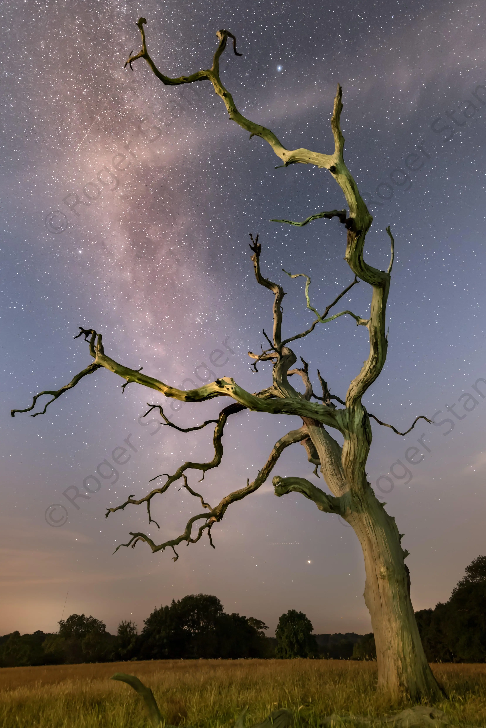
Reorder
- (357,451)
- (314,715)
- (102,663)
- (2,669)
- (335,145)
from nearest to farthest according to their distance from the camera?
1. (314,715)
2. (335,145)
3. (357,451)
4. (2,669)
5. (102,663)

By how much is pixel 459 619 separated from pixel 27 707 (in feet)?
122

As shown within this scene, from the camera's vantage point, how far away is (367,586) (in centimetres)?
984

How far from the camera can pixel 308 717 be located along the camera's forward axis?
7.25 meters

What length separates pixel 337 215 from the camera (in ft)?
27.3

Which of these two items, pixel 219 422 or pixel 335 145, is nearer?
pixel 335 145

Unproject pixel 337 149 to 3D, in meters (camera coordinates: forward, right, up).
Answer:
(8.67, 1.87, 4.27)

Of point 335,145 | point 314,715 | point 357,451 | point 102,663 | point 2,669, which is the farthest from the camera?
point 102,663

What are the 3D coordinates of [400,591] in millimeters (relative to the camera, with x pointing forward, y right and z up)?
(9438, 3422, -4928)

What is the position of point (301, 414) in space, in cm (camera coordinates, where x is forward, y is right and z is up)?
(1045, 141, -122)

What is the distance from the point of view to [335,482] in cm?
1083

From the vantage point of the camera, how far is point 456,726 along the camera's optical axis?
665cm

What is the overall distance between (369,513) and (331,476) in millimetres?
1239

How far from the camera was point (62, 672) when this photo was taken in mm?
15266

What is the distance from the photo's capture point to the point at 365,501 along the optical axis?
33.8 ft

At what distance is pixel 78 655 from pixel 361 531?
53.7m

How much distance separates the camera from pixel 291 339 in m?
11.5

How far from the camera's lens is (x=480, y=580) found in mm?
35781

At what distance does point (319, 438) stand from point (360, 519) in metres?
2.23

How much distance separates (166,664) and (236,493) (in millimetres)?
14170

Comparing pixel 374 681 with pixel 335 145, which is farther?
pixel 374 681

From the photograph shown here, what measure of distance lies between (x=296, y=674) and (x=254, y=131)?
14354 mm

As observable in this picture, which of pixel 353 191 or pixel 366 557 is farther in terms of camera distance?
pixel 366 557
